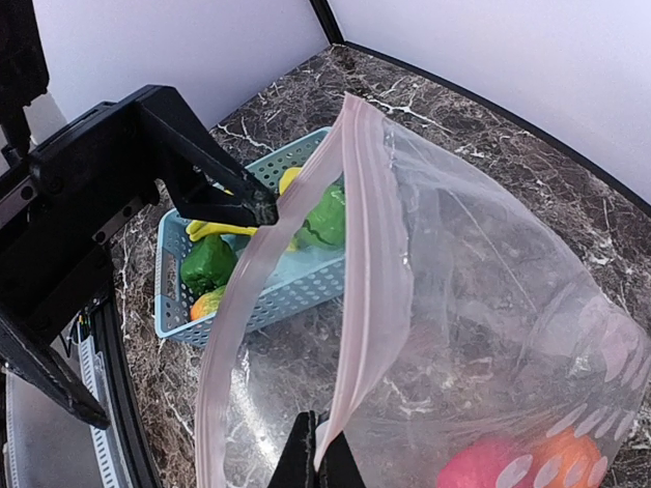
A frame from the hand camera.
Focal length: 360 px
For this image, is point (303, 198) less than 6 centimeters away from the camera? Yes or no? no
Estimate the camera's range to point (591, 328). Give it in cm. 27.6 centimeters
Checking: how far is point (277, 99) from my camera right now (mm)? 715 millimeters
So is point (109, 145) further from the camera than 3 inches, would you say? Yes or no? yes
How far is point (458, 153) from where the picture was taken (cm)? 46.6 centimeters
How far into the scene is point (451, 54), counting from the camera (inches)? 20.3 inches
